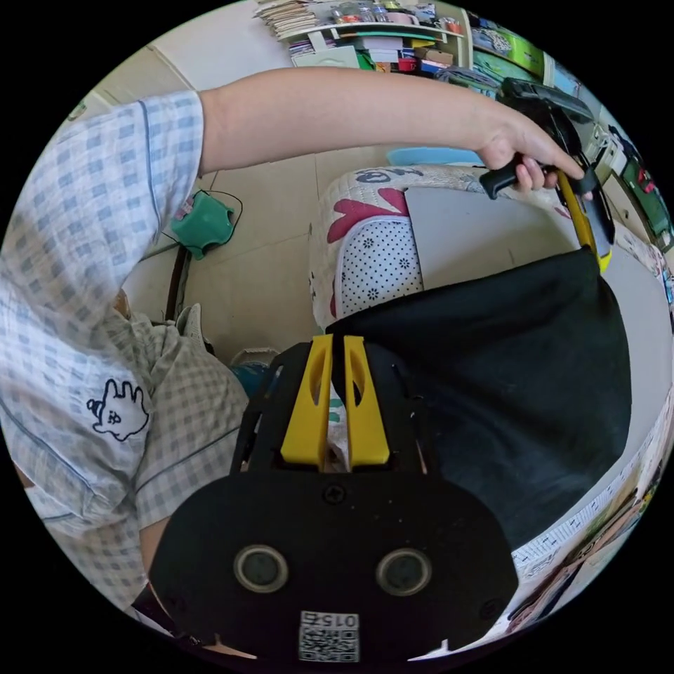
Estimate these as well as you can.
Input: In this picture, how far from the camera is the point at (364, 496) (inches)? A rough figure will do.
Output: Measured from the camera, the point at (364, 496) is 2 in away.
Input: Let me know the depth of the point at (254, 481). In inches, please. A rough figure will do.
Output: The point at (254, 481) appears at a camera distance of 2 in.
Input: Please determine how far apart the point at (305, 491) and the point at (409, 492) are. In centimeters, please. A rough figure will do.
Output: distance from the point at (305, 491) to the point at (409, 492) is roughly 3 cm
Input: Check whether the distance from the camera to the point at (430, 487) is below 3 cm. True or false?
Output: False
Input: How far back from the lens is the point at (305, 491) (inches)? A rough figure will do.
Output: From the lens, the point at (305, 491) is about 2 in away.
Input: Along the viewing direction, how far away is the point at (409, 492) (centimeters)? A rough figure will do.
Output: Looking through the camera, the point at (409, 492) is about 4 cm away.
